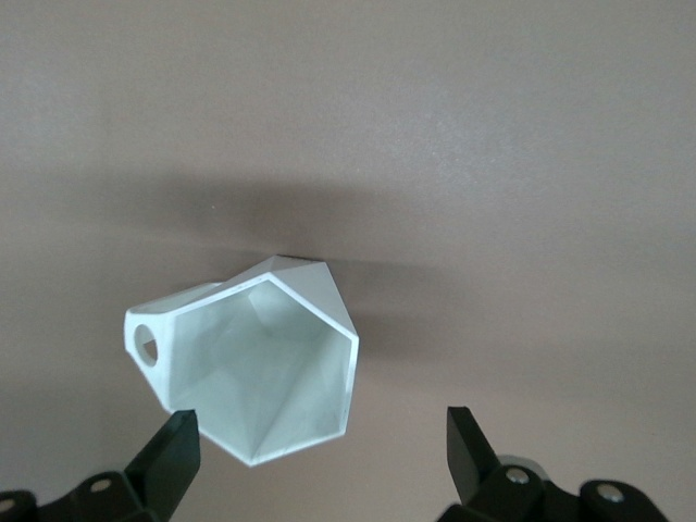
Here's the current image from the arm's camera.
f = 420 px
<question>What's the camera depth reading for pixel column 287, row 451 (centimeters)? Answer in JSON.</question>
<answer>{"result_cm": 18.4}</answer>
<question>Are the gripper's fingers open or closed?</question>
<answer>The gripper is open, with a wide gap between its two fingers.</answer>
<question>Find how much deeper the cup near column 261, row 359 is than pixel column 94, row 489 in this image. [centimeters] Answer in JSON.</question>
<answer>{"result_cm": 14.2}</answer>
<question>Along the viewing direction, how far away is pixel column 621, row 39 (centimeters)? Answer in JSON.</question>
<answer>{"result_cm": 22.4}</answer>
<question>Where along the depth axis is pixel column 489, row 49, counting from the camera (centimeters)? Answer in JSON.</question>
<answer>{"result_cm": 22.7}</answer>
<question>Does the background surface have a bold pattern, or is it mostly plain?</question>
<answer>It is mostly plain, with only a fine, faint speckle.</answer>
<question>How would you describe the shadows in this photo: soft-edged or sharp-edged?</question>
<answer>Soft-edged</answer>
